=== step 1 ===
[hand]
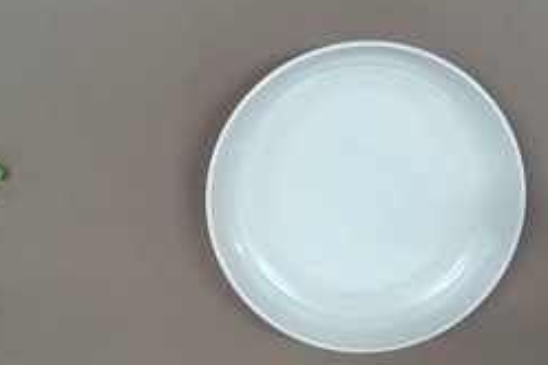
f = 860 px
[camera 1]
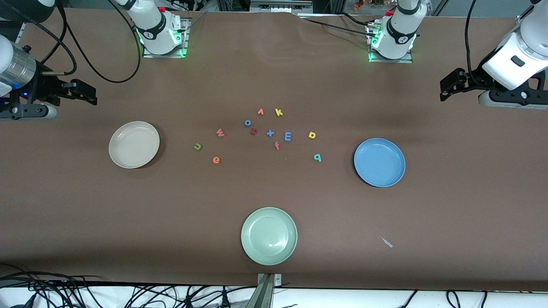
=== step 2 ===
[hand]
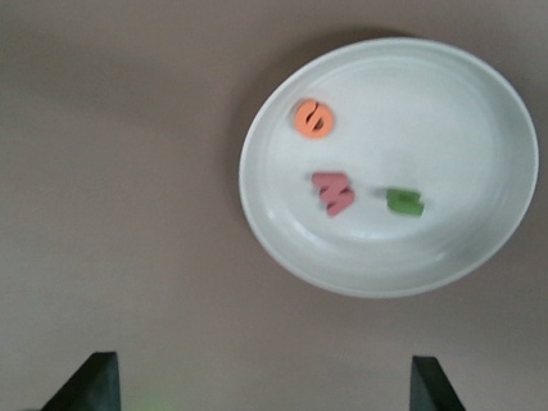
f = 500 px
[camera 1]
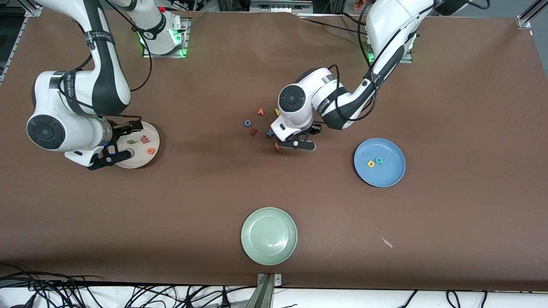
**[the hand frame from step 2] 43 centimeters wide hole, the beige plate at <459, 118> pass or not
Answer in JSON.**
{"result": true}

